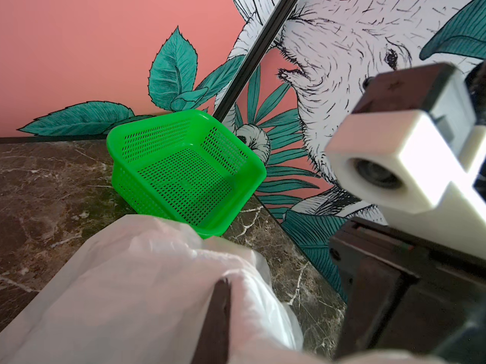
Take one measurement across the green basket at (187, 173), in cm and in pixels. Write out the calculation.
Real span ≈ 27.3 cm
Edges: (121, 125), (239, 211)
Span in the image = √((239 − 121)² + (211 − 125)²) = 146 px
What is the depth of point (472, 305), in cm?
9.5
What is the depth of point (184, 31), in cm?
59.8
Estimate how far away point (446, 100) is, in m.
0.086
